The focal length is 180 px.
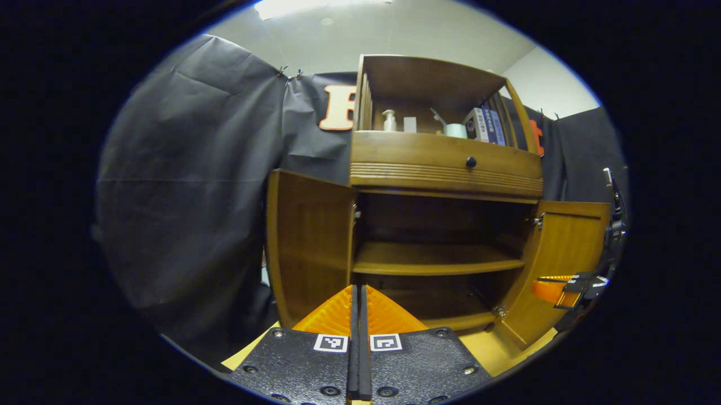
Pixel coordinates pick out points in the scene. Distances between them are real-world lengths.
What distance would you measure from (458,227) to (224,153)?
93.4cm

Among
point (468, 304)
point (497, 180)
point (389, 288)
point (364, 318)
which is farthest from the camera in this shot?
point (389, 288)

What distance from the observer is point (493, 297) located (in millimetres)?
446

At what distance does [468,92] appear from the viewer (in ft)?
1.728

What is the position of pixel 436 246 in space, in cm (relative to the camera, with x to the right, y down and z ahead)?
(29.0, 18.8, 63.1)

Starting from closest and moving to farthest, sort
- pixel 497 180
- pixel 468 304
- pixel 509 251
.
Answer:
pixel 497 180, pixel 509 251, pixel 468 304

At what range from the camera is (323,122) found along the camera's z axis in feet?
2.666

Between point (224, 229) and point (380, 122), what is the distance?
0.782m

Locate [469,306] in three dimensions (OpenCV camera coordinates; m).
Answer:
(0.434, 0.465, 0.508)

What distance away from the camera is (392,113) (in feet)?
2.049

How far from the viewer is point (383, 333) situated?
6.2 cm

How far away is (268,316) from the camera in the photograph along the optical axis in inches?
25.14

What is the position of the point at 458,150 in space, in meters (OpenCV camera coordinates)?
(0.225, -0.138, 0.353)

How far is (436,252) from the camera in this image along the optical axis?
0.562 meters

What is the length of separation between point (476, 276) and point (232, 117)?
1228 mm

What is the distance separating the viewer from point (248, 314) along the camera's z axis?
0.535 meters

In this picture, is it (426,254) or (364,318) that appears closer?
(364,318)

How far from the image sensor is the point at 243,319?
19.56 inches

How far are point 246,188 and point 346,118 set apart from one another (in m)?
0.597

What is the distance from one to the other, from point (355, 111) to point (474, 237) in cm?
72.3

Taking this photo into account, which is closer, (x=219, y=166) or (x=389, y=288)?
(x=219, y=166)

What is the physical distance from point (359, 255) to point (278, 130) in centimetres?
69.0

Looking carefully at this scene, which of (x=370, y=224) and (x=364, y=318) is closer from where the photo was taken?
(x=364, y=318)
